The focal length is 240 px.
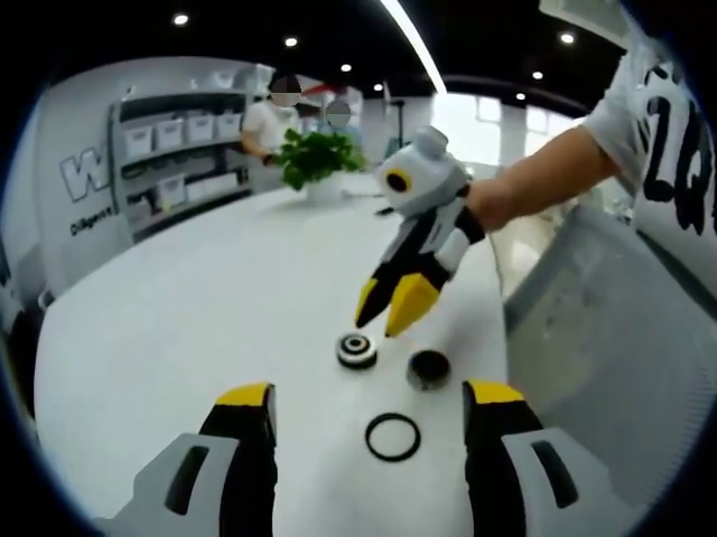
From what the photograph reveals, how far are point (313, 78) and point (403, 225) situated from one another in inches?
173.36

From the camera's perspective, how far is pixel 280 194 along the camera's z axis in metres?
1.183

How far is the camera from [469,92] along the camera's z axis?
3654mm

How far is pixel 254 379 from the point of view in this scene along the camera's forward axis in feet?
0.691

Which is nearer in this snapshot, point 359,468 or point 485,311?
point 359,468

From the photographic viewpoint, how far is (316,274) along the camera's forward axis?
0.401 m

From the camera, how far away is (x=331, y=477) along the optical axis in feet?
0.430

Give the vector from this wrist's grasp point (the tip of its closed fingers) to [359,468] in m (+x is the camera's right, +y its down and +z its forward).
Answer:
(-0.009, 0.089, 0.023)

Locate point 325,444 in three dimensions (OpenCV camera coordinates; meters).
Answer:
(-0.033, 0.138, 0.157)

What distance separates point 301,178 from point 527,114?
17.846 ft

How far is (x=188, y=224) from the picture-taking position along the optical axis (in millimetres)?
794

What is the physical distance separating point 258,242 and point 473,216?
20.02 inches

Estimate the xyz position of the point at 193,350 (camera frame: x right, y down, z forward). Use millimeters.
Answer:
(-219, 96, 233)

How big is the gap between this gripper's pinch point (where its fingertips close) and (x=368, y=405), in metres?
0.097

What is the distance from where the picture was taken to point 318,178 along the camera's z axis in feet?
2.578

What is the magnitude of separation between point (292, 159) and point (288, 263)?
19.81 inches

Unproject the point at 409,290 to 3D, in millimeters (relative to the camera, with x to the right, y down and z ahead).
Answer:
(32, 11, 173)

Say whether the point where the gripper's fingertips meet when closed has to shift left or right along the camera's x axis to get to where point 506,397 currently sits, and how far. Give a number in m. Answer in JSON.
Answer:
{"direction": "right", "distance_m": 0.055}

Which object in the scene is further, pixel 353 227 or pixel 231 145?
pixel 231 145

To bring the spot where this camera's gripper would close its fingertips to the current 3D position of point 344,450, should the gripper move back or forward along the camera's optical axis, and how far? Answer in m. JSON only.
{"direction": "forward", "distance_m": 0.037}

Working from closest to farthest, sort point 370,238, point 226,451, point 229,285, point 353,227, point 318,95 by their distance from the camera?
1. point 226,451
2. point 229,285
3. point 370,238
4. point 353,227
5. point 318,95

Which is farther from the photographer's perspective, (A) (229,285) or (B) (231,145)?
(B) (231,145)

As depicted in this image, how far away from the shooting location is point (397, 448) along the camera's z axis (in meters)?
0.154

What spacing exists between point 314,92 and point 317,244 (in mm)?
3716

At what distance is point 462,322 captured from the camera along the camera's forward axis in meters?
0.288

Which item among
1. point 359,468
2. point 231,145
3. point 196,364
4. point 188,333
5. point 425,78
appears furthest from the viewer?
point 425,78

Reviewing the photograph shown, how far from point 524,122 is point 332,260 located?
18.356ft
